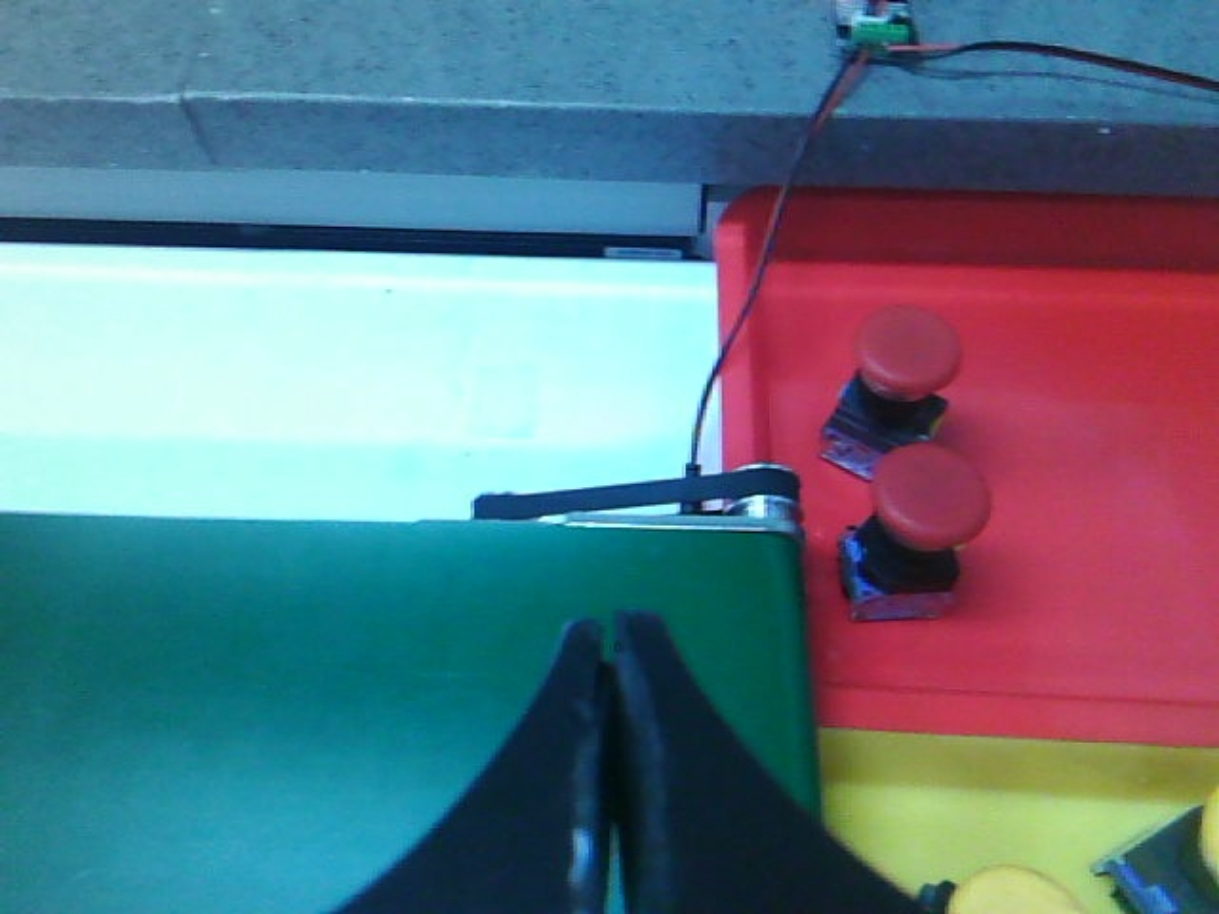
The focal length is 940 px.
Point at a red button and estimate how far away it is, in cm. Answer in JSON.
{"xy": [928, 494], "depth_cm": 30.0}
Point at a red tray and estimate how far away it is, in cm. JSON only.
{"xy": [1080, 299], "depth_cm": 44.1}
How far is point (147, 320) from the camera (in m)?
0.452
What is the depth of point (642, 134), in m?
0.394
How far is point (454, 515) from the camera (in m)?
0.390
